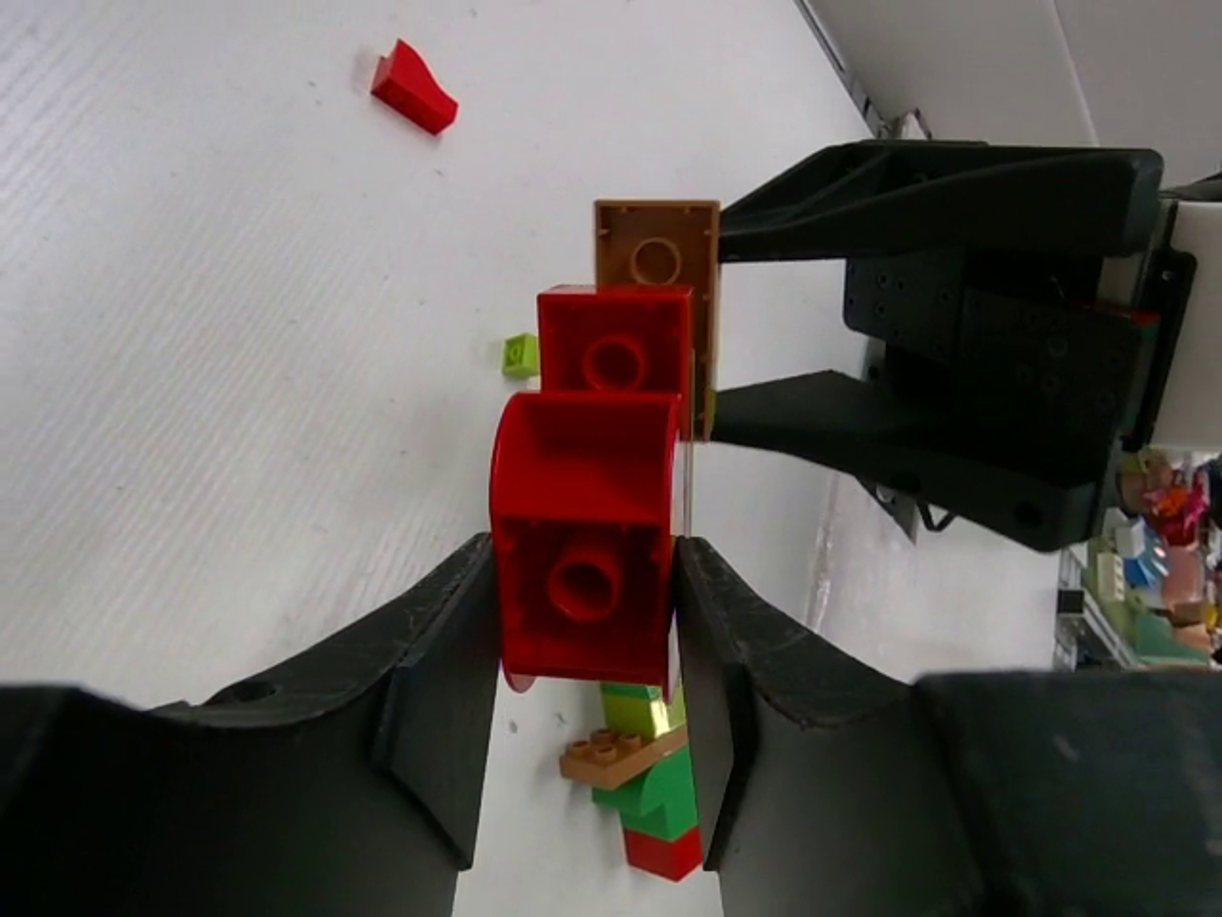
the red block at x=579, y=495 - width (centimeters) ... 3.2
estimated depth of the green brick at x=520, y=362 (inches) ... 13.1
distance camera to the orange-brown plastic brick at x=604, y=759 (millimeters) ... 325
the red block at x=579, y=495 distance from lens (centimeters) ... 13.6
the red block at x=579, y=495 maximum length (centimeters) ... 5.4
